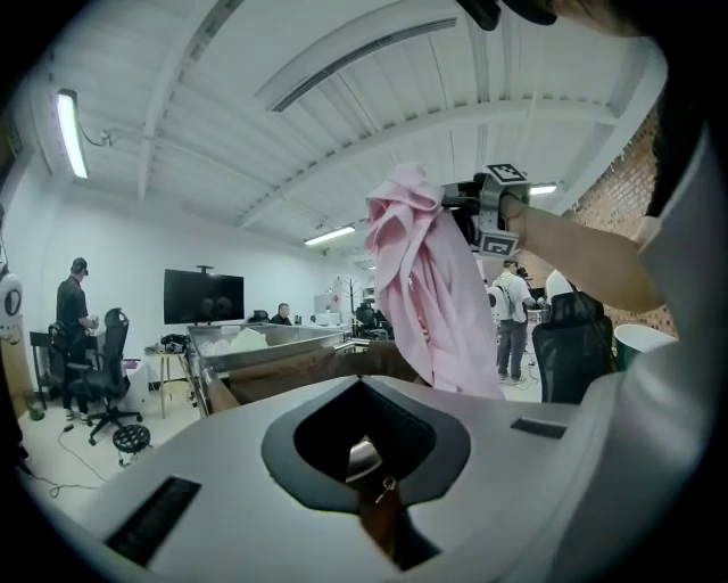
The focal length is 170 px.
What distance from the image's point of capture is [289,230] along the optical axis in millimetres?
3461

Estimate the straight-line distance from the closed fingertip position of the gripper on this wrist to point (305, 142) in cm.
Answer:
220.7

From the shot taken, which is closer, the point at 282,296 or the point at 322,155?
the point at 322,155

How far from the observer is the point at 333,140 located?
1489 mm

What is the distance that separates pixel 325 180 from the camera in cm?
213.1

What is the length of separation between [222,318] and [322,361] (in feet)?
8.547

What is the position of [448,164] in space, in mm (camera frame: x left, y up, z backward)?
(-1171, 1651, -1831)

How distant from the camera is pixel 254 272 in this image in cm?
298.7

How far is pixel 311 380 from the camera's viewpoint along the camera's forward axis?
14.66 inches

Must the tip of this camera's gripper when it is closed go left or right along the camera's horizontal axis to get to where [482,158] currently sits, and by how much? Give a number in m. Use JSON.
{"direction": "right", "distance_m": 1.589}

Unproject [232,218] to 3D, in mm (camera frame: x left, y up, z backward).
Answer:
(2381, 1309, -2606)

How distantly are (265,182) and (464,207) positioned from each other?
8.776 feet

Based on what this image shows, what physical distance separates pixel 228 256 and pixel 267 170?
1.690m

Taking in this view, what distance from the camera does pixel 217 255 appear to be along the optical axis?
2383 mm

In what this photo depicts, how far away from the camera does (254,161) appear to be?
61.72 inches

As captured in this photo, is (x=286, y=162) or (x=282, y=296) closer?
(x=286, y=162)

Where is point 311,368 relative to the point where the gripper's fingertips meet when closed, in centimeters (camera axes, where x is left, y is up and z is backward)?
(12.8, -14.1, -27.3)

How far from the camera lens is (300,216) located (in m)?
2.978

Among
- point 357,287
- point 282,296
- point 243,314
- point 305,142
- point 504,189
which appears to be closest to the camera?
point 504,189

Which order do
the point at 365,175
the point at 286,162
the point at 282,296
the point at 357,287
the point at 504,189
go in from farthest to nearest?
the point at 357,287 → the point at 282,296 → the point at 365,175 → the point at 286,162 → the point at 504,189

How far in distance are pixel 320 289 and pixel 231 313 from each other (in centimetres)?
255.2

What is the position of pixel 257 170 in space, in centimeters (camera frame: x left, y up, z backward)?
(131.8, 151.3, -172.9)

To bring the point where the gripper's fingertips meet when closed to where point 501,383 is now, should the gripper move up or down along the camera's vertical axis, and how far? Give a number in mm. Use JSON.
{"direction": "down", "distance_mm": 1231}

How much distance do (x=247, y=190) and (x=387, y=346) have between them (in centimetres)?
286.0

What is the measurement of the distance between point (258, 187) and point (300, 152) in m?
0.912

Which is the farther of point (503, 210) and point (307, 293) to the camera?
point (307, 293)

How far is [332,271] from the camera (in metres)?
5.058
